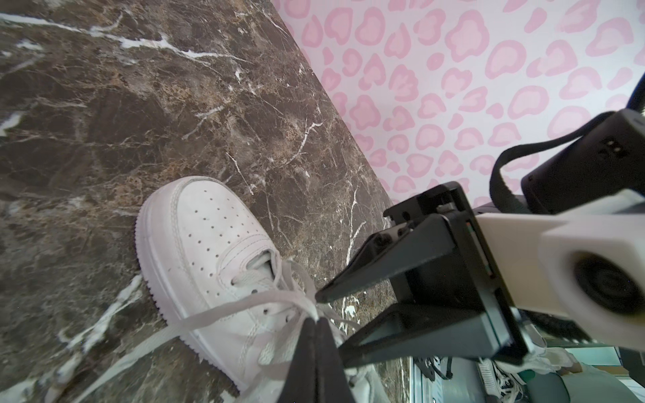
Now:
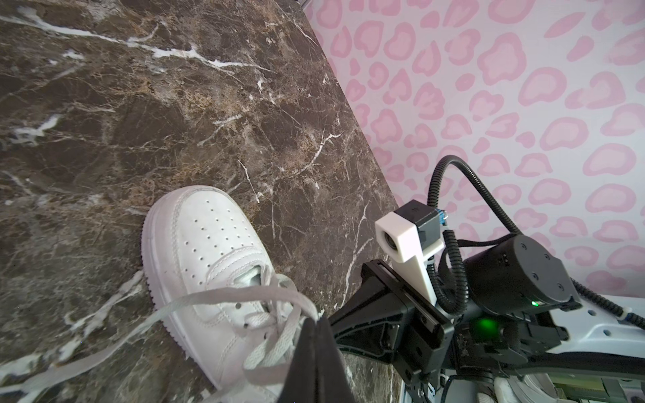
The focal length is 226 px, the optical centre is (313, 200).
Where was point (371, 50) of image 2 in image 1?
[342, 37]
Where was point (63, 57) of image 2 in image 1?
[18, 47]
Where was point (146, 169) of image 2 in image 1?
[130, 167]
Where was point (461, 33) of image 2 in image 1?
[427, 13]
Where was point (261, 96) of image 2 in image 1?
[240, 86]
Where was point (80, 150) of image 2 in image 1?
[52, 150]
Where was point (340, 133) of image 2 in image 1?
[322, 122]
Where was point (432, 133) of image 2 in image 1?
[409, 114]
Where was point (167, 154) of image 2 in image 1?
[151, 149]
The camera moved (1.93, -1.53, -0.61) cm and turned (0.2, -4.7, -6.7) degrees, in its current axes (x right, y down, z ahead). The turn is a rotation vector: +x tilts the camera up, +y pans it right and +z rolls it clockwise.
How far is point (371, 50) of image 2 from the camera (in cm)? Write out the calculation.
Same point in image 1: (342, 37)
Lens distortion: small, but non-square pixels can throw off triangulation
Depth: about 57.2 cm
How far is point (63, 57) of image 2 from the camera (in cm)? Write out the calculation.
Same point in image 1: (18, 47)
Lens distortion: small, but non-square pixels can throw off triangulation
Depth: about 18.2 cm
